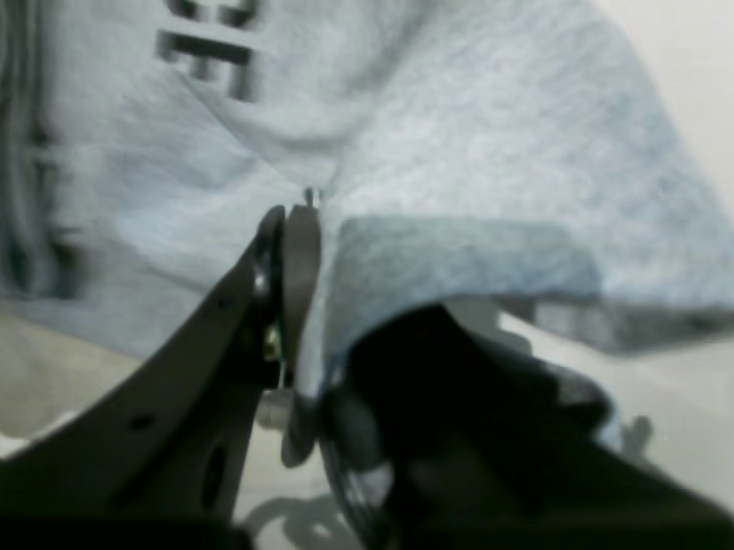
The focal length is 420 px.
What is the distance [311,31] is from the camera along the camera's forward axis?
0.158 m

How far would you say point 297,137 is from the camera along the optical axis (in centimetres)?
16.7

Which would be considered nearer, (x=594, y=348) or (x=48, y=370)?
(x=594, y=348)

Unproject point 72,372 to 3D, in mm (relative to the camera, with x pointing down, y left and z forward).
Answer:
(57, 172, 227)

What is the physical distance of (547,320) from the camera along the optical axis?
0.516 ft

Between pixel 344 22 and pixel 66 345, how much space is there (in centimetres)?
22.4

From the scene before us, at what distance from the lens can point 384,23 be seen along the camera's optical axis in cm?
15.1

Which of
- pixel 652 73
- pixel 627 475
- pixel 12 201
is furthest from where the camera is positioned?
pixel 12 201

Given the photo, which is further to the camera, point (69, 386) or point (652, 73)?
point (69, 386)

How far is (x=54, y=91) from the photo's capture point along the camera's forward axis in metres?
0.184

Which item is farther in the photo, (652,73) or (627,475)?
(652,73)

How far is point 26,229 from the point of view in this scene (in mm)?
195

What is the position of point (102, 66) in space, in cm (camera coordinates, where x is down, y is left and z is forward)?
(-9.5, 12.0, 17.7)

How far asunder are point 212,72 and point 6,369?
229 millimetres

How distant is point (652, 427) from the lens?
0.170 m

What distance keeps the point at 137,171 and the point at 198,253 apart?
0.049m

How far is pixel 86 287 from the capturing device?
8.13 inches

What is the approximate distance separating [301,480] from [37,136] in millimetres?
217

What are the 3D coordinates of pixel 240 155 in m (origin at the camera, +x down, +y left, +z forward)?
(-0.051, 0.054, 0.174)

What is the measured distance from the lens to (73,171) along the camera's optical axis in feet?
0.621

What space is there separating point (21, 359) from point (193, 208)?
16.5 cm

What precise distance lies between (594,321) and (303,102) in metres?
0.133

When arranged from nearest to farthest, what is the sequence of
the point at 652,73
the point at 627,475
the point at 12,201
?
the point at 627,475, the point at 652,73, the point at 12,201
